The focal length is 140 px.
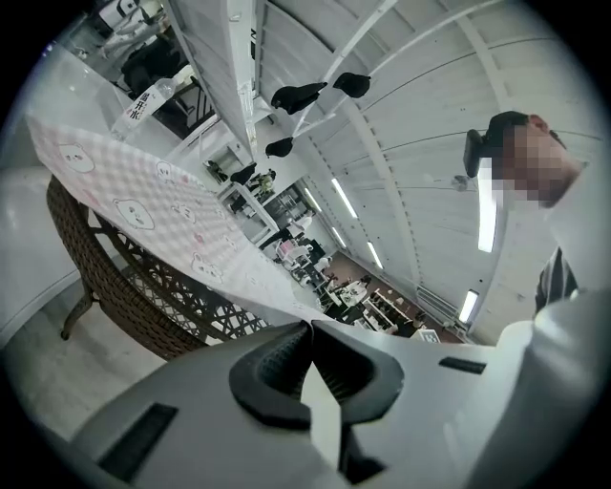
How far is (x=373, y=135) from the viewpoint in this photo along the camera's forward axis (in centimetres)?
199.4

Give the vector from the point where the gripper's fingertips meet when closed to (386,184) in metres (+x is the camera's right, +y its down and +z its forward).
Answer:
(1.623, -1.326, 2.516)

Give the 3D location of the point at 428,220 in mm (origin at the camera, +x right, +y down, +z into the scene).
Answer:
(2279, -495, 2226)

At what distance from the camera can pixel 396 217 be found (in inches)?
118.03

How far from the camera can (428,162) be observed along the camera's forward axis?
5.068 ft

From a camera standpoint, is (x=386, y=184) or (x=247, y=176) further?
(x=386, y=184)

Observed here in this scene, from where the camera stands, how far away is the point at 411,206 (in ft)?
7.907

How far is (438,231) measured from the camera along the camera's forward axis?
2125 mm

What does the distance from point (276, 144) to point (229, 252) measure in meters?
1.138

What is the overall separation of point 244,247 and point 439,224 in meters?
3.033

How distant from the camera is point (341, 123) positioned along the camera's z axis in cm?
236.2

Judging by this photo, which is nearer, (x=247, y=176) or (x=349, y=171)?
(x=247, y=176)

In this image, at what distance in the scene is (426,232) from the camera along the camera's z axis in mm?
2442

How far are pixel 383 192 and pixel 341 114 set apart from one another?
1.834 meters

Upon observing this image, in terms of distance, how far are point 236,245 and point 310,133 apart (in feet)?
14.008

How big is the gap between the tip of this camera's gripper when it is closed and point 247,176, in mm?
1320

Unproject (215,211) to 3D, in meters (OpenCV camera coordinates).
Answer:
(-0.368, -0.140, 0.513)

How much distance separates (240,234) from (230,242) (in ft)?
0.468

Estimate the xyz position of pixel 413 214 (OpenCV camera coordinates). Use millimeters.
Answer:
(2147, -644, 2481)

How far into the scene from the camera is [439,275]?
8.724ft

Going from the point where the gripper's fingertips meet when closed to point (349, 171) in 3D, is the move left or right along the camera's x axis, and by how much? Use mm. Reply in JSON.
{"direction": "right", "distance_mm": 1080}

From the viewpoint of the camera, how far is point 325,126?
2.774m

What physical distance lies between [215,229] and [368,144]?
2.938 m
